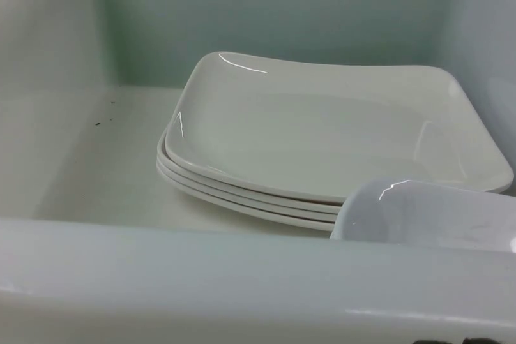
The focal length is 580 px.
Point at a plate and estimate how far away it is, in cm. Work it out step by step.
Location: (294, 129)
Endpoints: (171, 120), (494, 143)
Apparent size = √((494 − 171)² + (143 − 120)²) = 324 px
Actual size ≈ 23.5 cm
Distance = focal length × actual size ÷ apparent size = 580 × 23.5 ÷ 324 = 42.1 cm
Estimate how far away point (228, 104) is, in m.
0.472
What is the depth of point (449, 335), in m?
0.126
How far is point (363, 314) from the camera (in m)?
0.126
